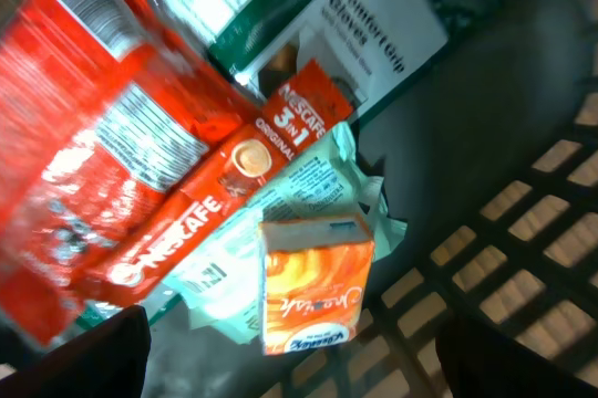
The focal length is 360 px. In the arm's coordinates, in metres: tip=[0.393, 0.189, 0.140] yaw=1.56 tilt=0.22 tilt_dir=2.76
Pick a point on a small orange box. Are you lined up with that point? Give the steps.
Small orange box: pixel (319, 249)
Where the gripper would land: (277, 237)
Offset right in the picture: about 0.018 m
Offset up in the picture: about -0.003 m
Picture right, in the arm's axes = (cos(yaw), sin(yaw)) = (cos(1.56), sin(1.56)) = (0.011, 1.000)
Picture up, in the arm's axes = (-sin(yaw), cos(yaw)) = (-1.000, 0.011)
Move = offset right * picture right + offset up * picture up = 0.018 * (0.011, 1.000) + (-0.003) * (-1.000, 0.011) = (0.003, 0.018) m
New position = tip + move = (0.393, 0.189) + (0.003, 0.018) = (0.396, 0.207) m
Distance to move = sqrt(0.003^2 + 0.018^2) = 0.018 m
Lined up (within 0.02 m)? 0.018 < 0.02, so yes
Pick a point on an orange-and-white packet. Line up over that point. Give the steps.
Orange-and-white packet: pixel (307, 106)
Where the gripper would land: (277, 237)
Offset right in the picture: about 0.014 m
Offset up in the picture: about 0.057 m
Picture right, in the arm's axes = (cos(yaw), sin(yaw)) = (cos(1.56), sin(1.56)) = (0.011, 1.000)
Picture up, in the arm's axes = (-sin(yaw), cos(yaw)) = (-1.000, 0.011)
Move = offset right * picture right + offset up * picture up = 0.014 * (0.011, 1.000) + 0.057 * (-1.000, 0.011) = (-0.057, 0.015) m
New position = tip + move = (0.393, 0.189) + (-0.057, 0.015) = (0.336, 0.204) m
Distance to move = sqrt((-0.057)^2 + 0.015^2) = 0.059 m
Already lined up (within 0.02 m)? 0.059 >= 0.02, so no
